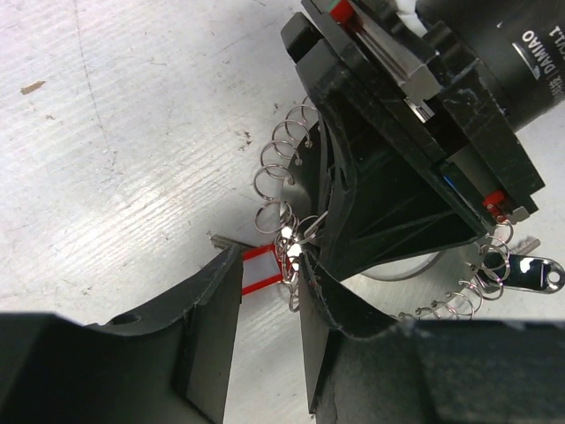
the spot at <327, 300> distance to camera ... 0.089 meters
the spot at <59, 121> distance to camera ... 0.181 meters
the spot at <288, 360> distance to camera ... 0.205 meters
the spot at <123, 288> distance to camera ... 0.188 meters
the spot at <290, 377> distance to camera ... 0.206 meters
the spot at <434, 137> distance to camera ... 0.109 meters
